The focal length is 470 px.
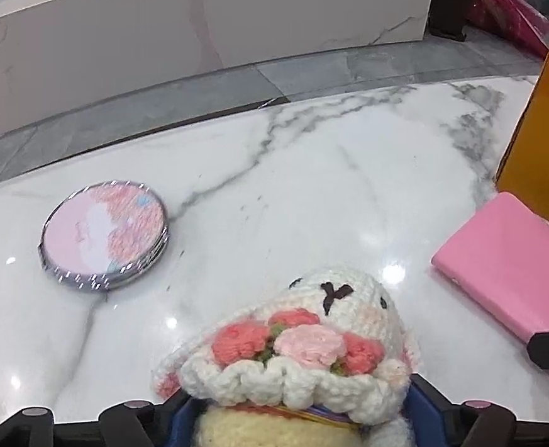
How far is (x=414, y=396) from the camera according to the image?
117 millimetres

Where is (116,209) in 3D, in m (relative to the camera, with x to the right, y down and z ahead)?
(-0.087, -0.009, 0.247)

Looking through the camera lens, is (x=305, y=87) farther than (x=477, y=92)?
Yes

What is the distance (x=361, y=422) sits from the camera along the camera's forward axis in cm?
11.0

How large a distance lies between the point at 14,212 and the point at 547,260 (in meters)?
0.315

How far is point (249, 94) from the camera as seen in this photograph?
1143 millimetres

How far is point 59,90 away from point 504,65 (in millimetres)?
1363

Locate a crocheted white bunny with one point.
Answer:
[302,356]

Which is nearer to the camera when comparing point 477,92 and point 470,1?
point 477,92

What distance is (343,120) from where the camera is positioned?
339 mm

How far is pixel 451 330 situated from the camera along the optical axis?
215mm

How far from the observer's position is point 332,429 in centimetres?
10.8

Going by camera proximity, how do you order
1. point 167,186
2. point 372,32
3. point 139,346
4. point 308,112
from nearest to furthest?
point 139,346 → point 167,186 → point 308,112 → point 372,32

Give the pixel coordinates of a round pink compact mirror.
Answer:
[105, 236]

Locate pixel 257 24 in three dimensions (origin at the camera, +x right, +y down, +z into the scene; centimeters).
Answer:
(-5.2, -53.5, 118.0)

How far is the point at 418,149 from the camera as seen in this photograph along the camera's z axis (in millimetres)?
319

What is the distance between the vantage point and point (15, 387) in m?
0.186

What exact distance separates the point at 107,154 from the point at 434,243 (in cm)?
22.0

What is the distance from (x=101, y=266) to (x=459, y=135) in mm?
269
